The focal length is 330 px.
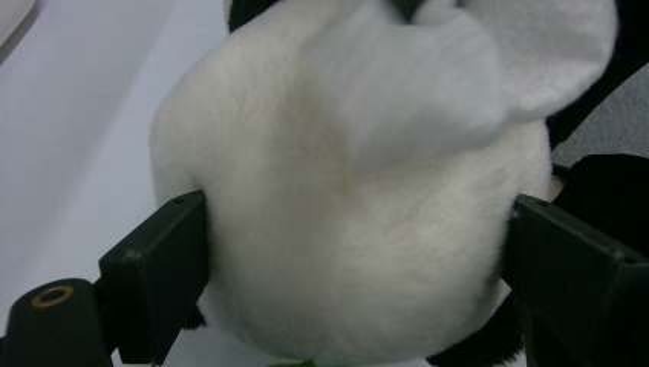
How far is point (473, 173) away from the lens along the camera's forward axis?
80 mm

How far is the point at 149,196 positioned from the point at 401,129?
0.525 ft

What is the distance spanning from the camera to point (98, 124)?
0.200 meters

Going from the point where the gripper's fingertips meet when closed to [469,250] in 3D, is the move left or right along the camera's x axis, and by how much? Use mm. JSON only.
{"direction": "right", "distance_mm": 25}

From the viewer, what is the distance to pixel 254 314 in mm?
87

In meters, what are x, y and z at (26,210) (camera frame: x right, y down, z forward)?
(-0.158, 0.014, 0.175)

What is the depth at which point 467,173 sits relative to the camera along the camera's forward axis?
0.079 m

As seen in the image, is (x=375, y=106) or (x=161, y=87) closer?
(x=375, y=106)

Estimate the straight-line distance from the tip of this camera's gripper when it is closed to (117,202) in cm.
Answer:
14.1

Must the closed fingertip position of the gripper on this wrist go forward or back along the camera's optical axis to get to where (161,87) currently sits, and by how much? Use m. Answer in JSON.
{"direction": "forward", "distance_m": 0.102}

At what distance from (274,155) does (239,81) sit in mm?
23

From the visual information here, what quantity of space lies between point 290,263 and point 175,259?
1.03 inches

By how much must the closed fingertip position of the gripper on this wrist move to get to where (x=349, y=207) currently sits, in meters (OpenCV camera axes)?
(-0.004, -0.002, -0.034)

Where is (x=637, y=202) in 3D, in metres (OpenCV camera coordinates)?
(0.255, 0.015, 0.269)

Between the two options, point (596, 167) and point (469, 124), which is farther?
point (596, 167)

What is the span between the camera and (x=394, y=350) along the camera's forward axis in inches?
3.11

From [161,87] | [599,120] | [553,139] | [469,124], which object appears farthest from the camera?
[599,120]

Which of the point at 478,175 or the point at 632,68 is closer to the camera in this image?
the point at 478,175

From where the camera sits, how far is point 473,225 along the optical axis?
0.079 metres

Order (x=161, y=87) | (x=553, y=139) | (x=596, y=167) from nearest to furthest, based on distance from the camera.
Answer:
1. (x=161, y=87)
2. (x=596, y=167)
3. (x=553, y=139)

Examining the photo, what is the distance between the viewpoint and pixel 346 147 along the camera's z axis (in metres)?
0.078

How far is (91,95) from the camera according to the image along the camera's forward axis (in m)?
0.208

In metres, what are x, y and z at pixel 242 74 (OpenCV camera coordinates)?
(-0.022, -0.029, 0.087)

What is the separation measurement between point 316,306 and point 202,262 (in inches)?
1.29

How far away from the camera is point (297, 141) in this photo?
0.267 ft

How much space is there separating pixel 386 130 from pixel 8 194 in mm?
211

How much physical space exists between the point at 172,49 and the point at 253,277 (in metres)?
0.205
